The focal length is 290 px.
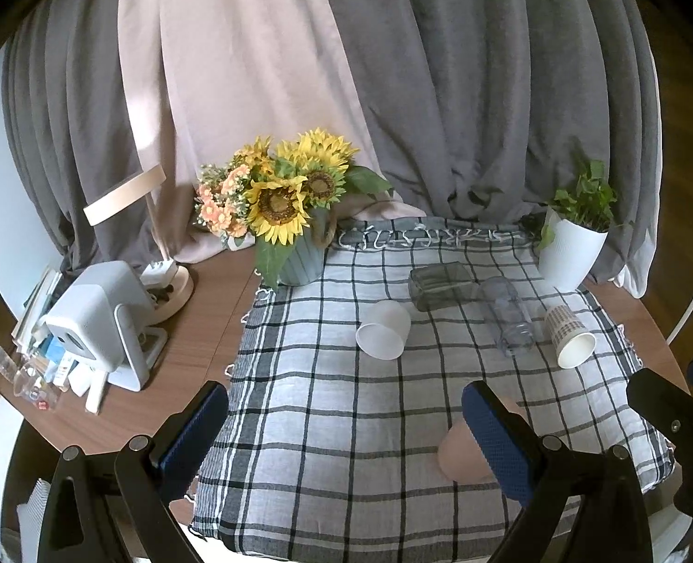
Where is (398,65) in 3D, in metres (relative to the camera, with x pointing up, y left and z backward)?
(0.384, -0.091, -0.391)

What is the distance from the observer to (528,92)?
14.14 inches

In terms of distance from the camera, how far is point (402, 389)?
1.164ft

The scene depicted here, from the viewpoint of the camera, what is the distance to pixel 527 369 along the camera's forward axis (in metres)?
0.349

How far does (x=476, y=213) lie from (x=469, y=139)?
182 mm

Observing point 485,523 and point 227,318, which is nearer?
point 485,523

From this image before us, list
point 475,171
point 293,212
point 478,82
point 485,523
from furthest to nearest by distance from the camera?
point 475,171 > point 478,82 > point 293,212 > point 485,523

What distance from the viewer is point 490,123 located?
448 millimetres

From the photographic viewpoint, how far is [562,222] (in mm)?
402

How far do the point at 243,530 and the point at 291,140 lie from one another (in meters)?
0.643

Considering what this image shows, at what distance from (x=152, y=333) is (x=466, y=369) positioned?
0.567m

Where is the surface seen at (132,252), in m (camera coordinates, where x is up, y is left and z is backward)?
(0.097, 0.632, -0.671)

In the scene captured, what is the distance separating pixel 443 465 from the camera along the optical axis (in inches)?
10.10

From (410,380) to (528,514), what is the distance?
0.339 meters

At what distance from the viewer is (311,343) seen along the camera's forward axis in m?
0.430

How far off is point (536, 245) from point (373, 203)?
40.7cm

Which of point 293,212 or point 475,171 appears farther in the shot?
point 475,171

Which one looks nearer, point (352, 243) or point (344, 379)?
point (344, 379)

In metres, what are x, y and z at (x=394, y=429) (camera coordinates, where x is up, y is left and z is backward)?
(-0.179, -0.059, -0.312)

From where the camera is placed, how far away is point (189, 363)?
1.369 feet

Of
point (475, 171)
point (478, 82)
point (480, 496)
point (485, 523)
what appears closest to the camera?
point (485, 523)

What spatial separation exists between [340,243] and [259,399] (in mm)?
380

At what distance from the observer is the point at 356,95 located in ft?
1.684
